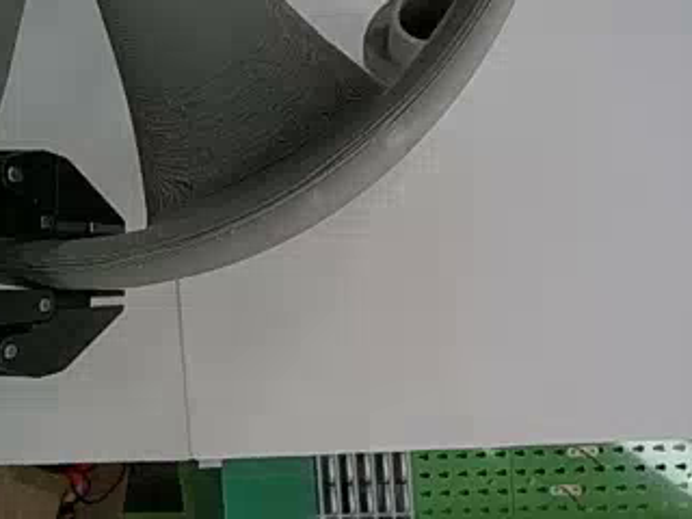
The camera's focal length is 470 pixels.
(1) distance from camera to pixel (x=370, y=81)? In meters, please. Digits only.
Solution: 0.143
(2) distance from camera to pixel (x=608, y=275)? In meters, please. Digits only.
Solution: 0.376
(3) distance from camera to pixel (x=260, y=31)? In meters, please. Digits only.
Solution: 0.142
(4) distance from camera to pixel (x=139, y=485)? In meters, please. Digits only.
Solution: 1.255
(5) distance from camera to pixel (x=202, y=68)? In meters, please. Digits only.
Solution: 0.141
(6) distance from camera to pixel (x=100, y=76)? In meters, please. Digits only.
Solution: 0.383
